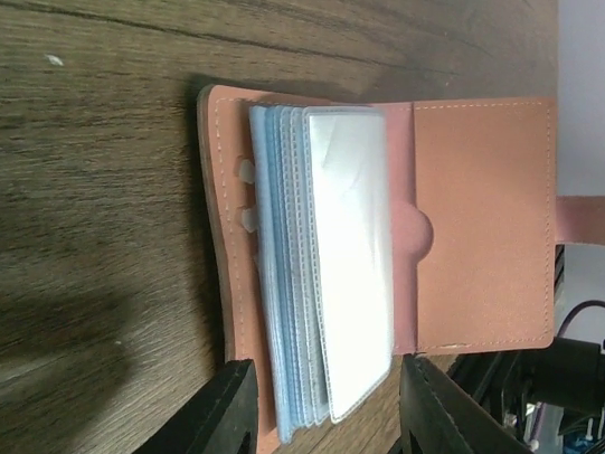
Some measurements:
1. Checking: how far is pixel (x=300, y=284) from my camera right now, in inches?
4.8 in
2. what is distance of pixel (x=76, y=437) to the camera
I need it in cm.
9.2 cm
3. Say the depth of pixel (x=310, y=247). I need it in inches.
4.8 in
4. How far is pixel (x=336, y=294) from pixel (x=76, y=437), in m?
0.073 m
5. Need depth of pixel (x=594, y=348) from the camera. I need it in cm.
36.8 cm
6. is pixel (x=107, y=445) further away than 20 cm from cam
no
